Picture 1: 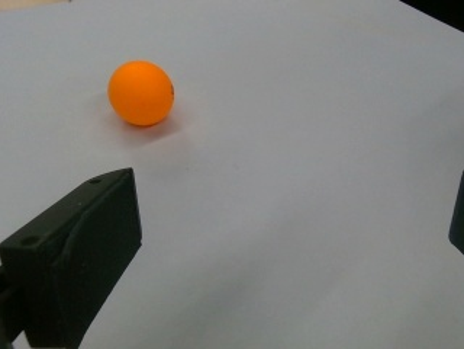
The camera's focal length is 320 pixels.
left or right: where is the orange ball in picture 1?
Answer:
Left
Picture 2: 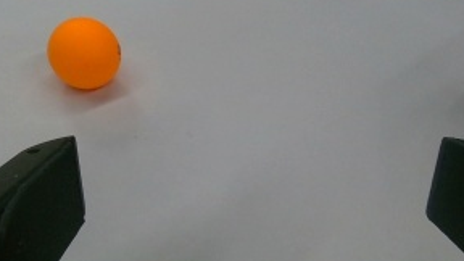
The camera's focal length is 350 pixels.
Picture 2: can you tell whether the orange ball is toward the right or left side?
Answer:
Left
